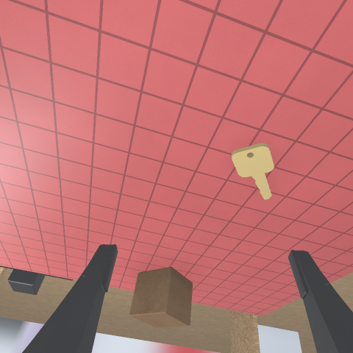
claw tip to the key distance - 6 centimetres
end effector to the block axial - 4 centimetres
sideways alignment to the block - left: 3 centimetres
